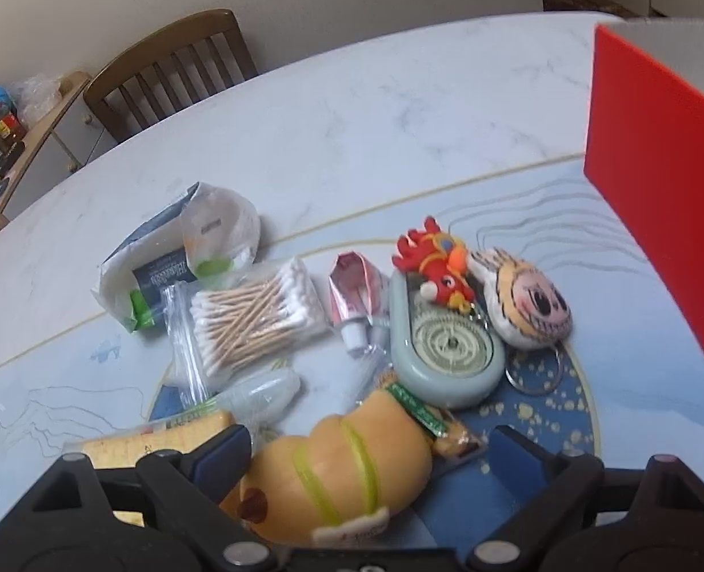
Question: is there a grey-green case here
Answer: Yes

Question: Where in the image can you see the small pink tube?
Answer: <354, 296>

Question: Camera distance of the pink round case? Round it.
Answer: There isn't a pink round case in this view.

